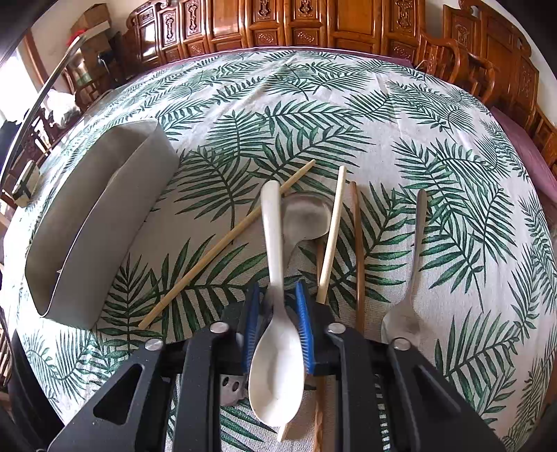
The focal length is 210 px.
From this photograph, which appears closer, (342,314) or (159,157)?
(342,314)

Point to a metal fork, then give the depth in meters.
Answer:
(414, 264), 0.127 meters

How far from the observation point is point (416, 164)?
0.169 m

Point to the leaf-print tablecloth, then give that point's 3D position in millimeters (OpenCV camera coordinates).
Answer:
[313,104], at (46, -162, 229)

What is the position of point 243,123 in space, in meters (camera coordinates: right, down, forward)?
(-0.038, -0.128, 0.221)

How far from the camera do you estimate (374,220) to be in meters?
0.147

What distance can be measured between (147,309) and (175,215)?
82 mm

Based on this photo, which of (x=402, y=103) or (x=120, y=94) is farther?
(x=120, y=94)

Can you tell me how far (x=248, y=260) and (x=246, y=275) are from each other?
0.010m

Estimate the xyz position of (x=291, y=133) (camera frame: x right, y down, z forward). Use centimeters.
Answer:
(1.4, -10.4, 20.2)

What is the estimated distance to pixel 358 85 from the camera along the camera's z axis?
260mm

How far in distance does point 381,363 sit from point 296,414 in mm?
72

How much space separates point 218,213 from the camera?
16.4 centimetres

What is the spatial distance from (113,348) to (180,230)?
0.118 meters

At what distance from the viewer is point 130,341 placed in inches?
4.70

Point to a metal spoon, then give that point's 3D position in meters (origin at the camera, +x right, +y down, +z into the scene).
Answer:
(306,219), at (0.021, -0.011, 0.149)

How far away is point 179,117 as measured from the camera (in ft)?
0.839

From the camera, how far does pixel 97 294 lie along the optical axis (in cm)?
12.6

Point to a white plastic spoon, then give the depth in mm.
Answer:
[272, 236], 129 mm

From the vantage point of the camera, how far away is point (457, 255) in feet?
0.409

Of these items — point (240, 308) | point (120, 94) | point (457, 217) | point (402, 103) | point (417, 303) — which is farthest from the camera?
point (120, 94)
